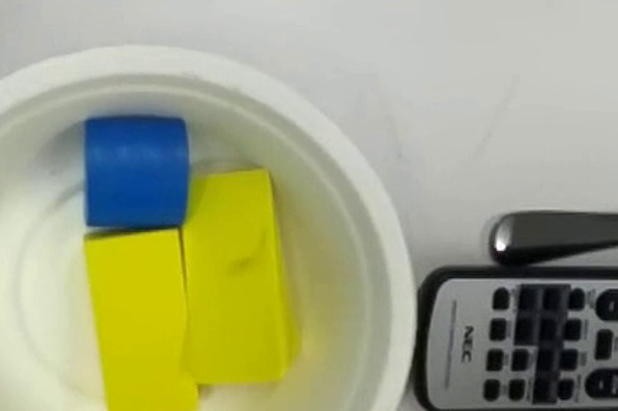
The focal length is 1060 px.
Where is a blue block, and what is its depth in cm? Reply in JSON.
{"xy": [136, 146], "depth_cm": 30.6}
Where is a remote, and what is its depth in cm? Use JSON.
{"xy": [572, 341], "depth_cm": 34.9}
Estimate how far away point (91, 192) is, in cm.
31.2
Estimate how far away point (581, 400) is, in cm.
35.5
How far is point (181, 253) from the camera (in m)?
0.327
